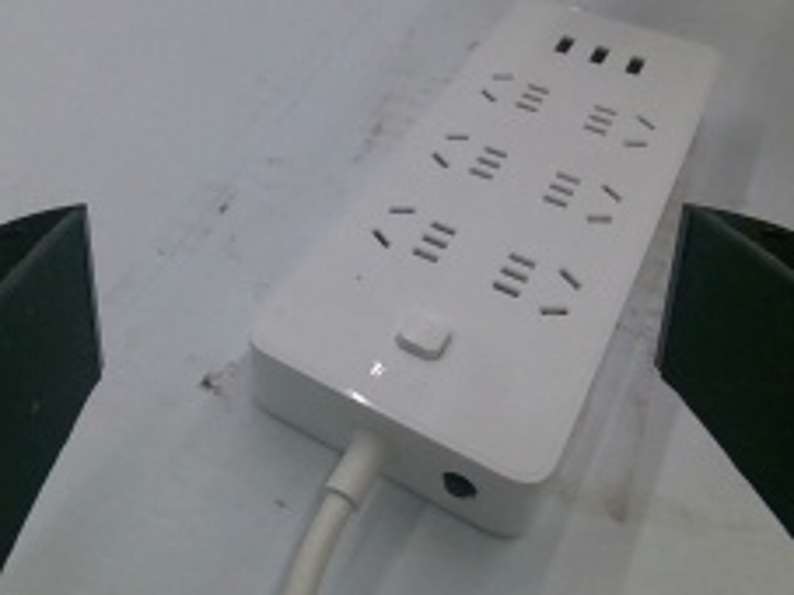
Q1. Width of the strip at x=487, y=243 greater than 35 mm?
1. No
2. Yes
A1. 2.

